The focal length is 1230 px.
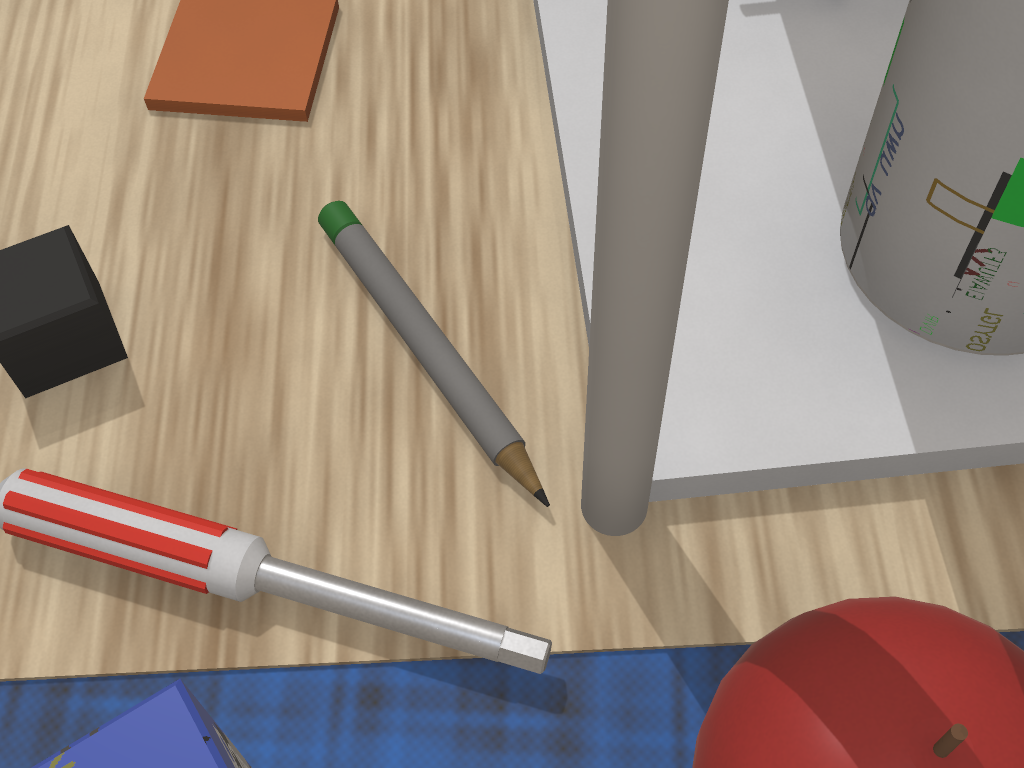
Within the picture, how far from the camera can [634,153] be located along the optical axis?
175 millimetres

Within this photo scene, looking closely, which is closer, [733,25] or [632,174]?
[632,174]

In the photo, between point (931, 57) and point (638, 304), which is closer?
point (638, 304)

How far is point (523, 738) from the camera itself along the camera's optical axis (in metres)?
0.263

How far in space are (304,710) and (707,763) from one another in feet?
0.309

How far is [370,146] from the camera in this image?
0.349 metres

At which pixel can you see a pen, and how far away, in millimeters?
[431, 346], 303 millimeters

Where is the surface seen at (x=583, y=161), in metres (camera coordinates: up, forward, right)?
(0.059, 0.330, 0.019)

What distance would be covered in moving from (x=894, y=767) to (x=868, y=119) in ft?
0.645

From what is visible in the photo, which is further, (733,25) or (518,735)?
(733,25)

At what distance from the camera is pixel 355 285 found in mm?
324

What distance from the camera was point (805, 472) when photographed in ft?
0.933

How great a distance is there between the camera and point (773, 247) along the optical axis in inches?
12.34

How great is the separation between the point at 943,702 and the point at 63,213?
258 mm

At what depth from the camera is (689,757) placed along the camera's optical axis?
0.260 m

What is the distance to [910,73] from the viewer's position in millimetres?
251

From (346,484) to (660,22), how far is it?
167 millimetres

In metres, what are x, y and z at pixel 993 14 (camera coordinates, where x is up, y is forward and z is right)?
(0.066, 0.220, 0.086)
